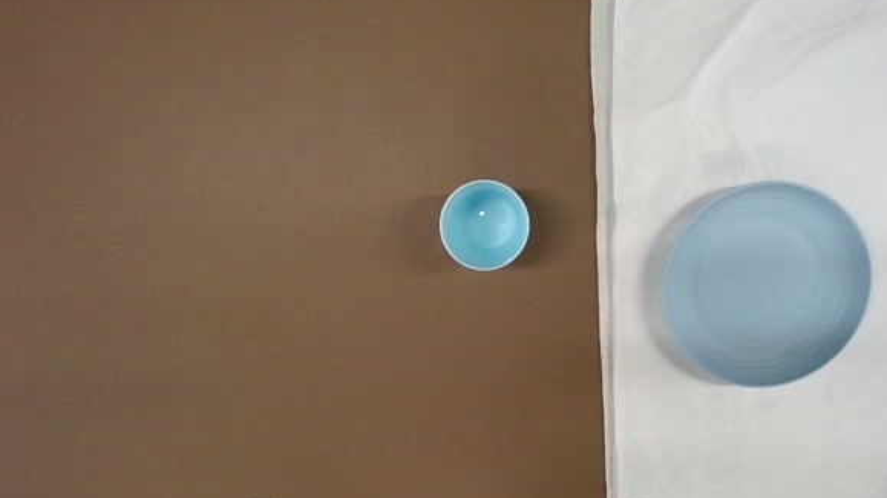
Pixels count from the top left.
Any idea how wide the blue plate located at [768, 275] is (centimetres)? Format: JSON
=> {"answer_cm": 19.6}
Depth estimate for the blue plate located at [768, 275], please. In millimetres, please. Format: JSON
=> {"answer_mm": 574}
